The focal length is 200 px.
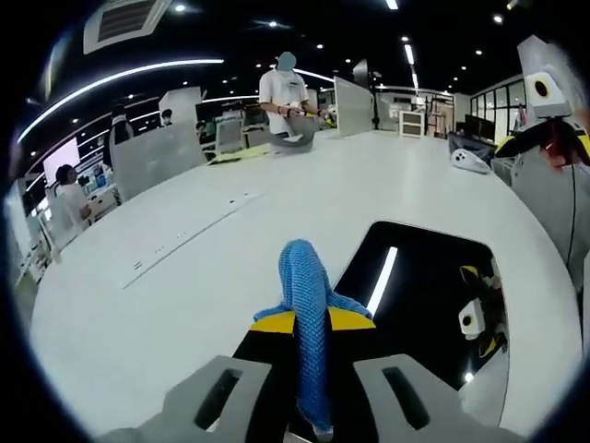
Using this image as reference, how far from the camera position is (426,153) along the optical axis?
621mm

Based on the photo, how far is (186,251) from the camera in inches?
8.52

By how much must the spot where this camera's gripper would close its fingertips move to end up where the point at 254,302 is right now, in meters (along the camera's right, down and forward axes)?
(-0.040, 0.013, 0.024)

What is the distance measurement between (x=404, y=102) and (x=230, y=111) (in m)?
5.375

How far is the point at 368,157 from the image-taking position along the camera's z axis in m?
0.555

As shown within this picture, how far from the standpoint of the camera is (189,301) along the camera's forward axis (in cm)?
14.9

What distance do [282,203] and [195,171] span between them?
1.921 feet

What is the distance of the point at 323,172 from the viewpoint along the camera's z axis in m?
0.440

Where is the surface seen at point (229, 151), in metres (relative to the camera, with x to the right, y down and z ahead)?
(-1.058, -1.007, 2.380)

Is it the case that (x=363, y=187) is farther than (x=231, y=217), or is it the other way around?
(x=363, y=187)

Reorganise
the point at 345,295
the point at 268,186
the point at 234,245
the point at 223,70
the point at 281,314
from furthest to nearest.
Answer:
1. the point at 223,70
2. the point at 268,186
3. the point at 234,245
4. the point at 345,295
5. the point at 281,314

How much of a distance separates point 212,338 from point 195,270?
91 mm

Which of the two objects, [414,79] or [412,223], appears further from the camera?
[414,79]

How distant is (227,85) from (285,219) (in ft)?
21.740

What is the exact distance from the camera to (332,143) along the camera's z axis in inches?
32.51

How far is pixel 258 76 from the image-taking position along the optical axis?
4484mm

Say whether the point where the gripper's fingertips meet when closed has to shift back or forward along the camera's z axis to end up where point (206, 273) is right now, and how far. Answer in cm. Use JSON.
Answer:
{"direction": "forward", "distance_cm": 5.6}

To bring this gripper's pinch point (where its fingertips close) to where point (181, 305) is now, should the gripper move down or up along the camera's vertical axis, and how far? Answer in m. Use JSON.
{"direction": "down", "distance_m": 0.024}

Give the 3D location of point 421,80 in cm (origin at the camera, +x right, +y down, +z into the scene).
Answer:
(360.1, -452.3, 400.2)

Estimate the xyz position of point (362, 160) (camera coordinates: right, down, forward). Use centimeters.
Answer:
(16.1, -18.8, 52.1)

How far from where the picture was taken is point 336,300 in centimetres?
12.5

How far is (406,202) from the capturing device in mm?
276

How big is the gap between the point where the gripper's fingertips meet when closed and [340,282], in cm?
4.2

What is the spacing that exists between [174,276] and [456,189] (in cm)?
50.1

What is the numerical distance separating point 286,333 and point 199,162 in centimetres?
104.3

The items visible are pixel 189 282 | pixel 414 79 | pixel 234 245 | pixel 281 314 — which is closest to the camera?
pixel 281 314

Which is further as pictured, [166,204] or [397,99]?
[397,99]
